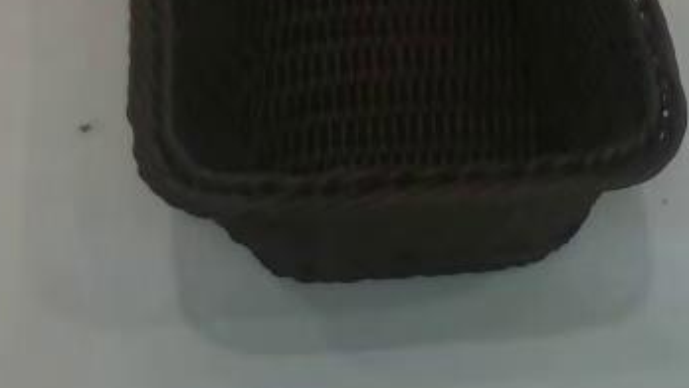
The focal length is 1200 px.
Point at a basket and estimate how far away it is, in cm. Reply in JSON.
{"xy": [402, 68], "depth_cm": 57.4}
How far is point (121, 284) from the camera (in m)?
0.509
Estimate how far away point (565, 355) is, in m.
0.504
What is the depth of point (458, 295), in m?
0.516
